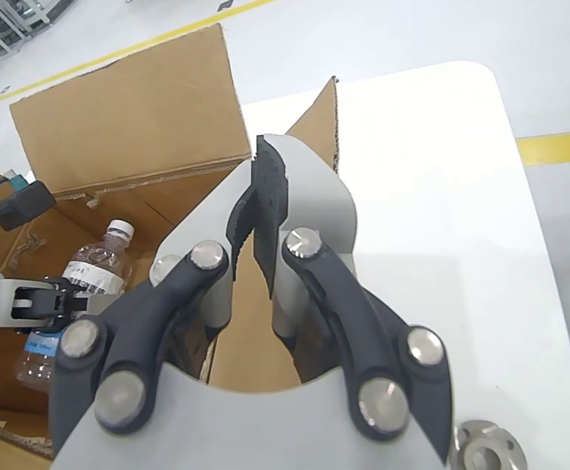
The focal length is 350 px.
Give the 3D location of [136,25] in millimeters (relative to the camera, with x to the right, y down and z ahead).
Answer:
(-1269, -1731, 2576)

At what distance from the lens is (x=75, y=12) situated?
3.512m

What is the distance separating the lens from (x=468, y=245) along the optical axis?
0.362 m

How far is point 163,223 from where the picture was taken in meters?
0.427

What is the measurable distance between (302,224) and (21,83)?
4144 mm

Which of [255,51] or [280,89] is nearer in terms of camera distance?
[280,89]

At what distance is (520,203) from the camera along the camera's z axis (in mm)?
359

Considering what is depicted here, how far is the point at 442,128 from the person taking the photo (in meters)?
0.427

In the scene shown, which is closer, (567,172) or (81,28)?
(567,172)

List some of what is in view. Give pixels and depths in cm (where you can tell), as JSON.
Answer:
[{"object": "box", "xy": [135, 112], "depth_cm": 32.1}, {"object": "bottle", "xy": [102, 261]}, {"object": "metal flange", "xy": [488, 461], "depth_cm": 28.3}]

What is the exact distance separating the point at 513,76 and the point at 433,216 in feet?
3.552

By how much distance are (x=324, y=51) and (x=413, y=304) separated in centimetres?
149.9

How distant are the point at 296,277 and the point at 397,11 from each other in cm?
182.2

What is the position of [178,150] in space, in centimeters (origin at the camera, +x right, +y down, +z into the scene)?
(-10.4, -8.0, 32.3)

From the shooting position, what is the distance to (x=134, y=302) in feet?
0.259

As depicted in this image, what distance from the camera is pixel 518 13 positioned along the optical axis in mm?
1227

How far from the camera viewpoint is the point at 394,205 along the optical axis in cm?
41.0

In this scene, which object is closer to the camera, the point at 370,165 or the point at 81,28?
the point at 370,165
